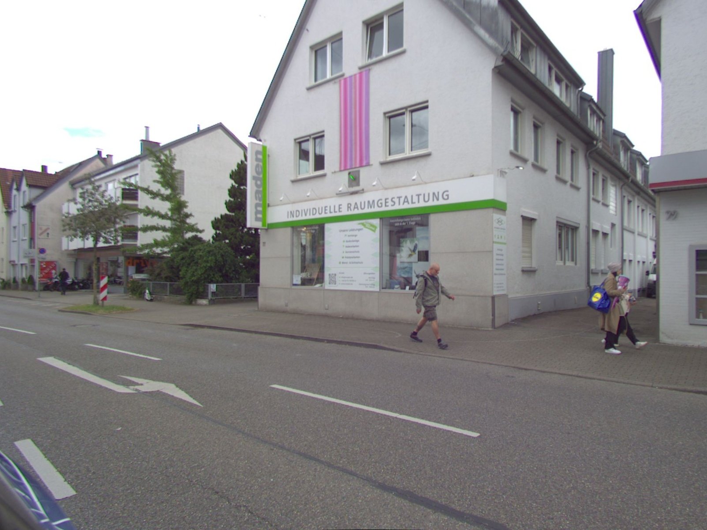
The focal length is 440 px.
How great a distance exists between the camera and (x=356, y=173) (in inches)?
551

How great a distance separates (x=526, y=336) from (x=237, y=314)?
34.7 feet

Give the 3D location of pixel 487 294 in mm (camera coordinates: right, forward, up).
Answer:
(3379, 10931, -726)

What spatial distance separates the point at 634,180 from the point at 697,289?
17839 millimetres

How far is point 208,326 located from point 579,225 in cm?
1395

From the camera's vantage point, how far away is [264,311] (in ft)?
55.8

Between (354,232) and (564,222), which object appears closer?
(354,232)

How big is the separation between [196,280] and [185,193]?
15.2 metres

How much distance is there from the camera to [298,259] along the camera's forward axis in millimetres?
16348

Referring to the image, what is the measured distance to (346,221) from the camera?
14.2 meters

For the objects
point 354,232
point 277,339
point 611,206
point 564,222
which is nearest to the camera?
point 277,339

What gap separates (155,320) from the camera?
15.8 meters

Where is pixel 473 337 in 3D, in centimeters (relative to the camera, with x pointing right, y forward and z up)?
(272, 986, -159)

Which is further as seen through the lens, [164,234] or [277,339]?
[164,234]

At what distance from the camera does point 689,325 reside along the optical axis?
8140 millimetres

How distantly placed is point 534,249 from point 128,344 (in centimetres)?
1124

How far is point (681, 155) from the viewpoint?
25.6 feet

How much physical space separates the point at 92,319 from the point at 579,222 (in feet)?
60.9

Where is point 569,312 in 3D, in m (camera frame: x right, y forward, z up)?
(7.19, 14.33, -1.52)

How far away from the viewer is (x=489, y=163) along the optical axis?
1099 centimetres

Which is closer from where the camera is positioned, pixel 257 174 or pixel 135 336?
pixel 135 336

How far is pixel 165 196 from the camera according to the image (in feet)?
106

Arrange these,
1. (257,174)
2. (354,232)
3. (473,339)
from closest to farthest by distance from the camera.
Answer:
(473,339)
(354,232)
(257,174)
